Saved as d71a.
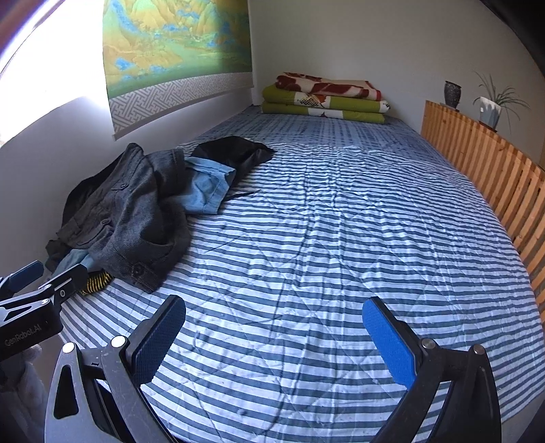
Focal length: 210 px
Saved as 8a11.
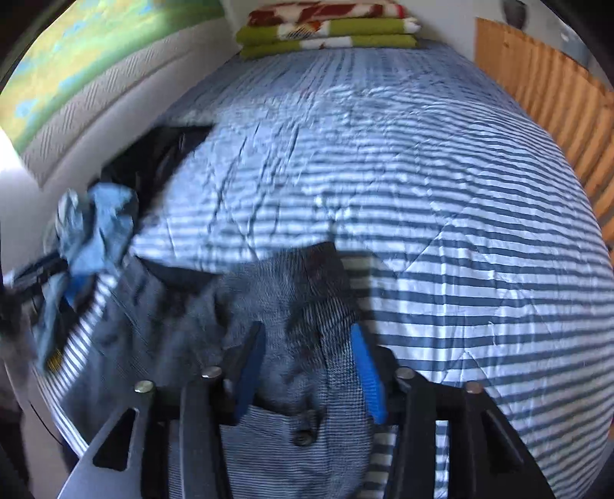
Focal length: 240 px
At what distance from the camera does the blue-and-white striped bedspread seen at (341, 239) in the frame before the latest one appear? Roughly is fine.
~40 centimetres
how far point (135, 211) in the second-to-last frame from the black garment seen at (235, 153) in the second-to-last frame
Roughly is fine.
~38 centimetres
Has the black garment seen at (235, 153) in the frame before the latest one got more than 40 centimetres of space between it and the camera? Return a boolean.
true
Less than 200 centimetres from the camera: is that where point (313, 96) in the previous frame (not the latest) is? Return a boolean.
true
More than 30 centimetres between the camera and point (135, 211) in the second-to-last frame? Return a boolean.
true
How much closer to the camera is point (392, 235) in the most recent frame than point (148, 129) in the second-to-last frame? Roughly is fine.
52 centimetres
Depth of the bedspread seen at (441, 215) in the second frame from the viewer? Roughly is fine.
~25 centimetres
